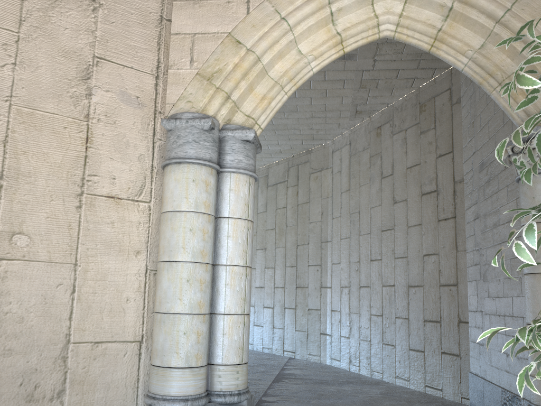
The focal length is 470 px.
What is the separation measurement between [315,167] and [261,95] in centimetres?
513

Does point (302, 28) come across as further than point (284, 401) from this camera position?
No

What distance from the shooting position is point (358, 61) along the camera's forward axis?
4.80 meters

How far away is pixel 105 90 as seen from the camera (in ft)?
7.50

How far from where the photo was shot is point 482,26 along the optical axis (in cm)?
228

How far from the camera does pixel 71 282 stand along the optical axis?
2.10 m

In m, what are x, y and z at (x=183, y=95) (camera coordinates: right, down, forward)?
(-0.43, -0.64, 2.31)

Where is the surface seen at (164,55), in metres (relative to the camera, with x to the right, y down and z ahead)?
(-0.56, -0.90, 2.49)

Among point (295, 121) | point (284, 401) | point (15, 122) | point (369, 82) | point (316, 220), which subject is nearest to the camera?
point (15, 122)

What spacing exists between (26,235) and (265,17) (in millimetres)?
1518

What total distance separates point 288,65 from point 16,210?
1478 mm

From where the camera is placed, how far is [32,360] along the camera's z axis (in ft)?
6.48

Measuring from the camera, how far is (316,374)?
583 cm

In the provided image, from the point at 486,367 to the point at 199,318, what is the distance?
2832 millimetres

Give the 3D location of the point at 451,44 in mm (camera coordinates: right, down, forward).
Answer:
(914, -912, 2363)

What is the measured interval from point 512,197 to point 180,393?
2.69 m

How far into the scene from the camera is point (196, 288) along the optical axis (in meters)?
2.12

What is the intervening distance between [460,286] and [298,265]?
3.35 metres

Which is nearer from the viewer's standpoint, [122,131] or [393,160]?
[122,131]

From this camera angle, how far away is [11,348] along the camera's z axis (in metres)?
1.94

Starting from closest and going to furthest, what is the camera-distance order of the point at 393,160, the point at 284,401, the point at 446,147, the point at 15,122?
the point at 15,122, the point at 284,401, the point at 446,147, the point at 393,160

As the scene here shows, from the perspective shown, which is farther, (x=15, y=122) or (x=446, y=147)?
(x=446, y=147)

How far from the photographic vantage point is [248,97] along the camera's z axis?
2.42 metres
